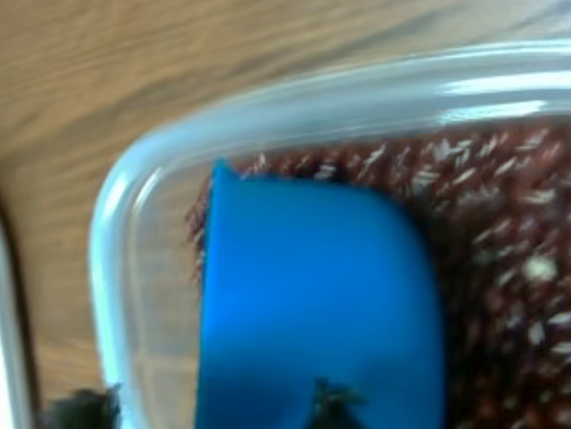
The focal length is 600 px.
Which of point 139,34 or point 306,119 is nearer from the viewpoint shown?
point 306,119

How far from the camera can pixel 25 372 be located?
0.32 m

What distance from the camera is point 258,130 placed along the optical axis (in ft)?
0.44

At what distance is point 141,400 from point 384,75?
0.12m

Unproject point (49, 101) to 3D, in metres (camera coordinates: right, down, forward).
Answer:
(-0.114, -0.055, 0.279)

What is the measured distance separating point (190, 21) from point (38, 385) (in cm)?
21.3

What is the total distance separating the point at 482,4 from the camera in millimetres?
175

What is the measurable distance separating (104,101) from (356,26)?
0.399 ft

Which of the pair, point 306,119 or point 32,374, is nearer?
point 306,119

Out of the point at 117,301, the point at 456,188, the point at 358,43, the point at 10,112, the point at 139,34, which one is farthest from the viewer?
the point at 10,112

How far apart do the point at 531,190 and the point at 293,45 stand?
3.94 inches

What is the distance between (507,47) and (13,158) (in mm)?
239

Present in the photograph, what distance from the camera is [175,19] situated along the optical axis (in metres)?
0.23

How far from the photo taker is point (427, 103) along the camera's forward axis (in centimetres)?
11.6

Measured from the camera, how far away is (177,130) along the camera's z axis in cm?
14.6

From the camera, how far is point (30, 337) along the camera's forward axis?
1.027ft

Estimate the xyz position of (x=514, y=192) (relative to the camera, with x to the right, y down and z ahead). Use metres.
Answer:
(0.051, -0.005, 0.143)

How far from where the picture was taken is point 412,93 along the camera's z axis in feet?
0.38

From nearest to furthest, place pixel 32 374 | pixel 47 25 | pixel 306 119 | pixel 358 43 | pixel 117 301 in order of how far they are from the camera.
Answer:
pixel 306 119 < pixel 117 301 < pixel 358 43 < pixel 47 25 < pixel 32 374

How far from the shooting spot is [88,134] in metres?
0.27

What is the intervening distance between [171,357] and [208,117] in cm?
7.9

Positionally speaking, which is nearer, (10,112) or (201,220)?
(201,220)

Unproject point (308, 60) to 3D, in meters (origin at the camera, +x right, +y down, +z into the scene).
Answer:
(0.007, -0.052, 0.206)
